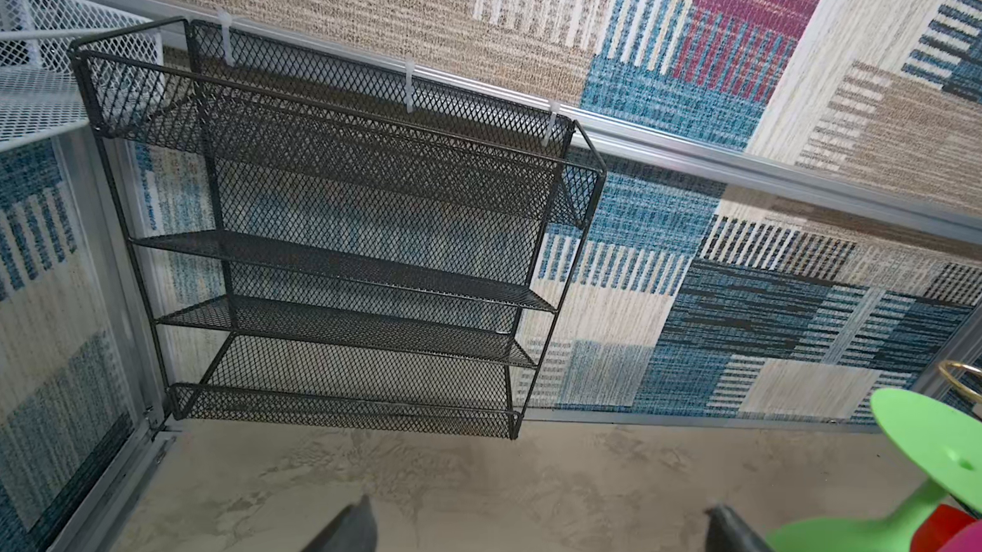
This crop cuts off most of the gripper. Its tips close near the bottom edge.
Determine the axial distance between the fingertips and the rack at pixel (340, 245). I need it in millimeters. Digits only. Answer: 375
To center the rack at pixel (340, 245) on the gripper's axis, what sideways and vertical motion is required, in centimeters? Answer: 22.0 to the left, 8.3 down
